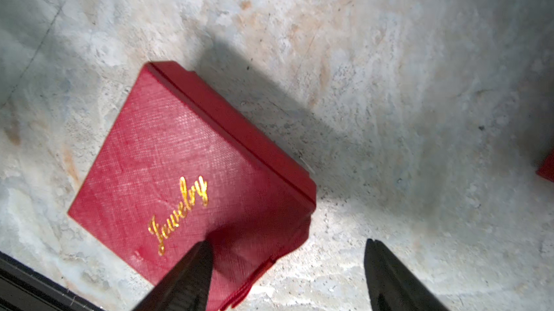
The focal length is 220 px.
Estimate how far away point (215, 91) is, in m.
0.117
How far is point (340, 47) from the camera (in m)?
0.105
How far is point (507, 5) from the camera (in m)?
0.093
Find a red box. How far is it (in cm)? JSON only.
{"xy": [183, 148], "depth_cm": 8.9}
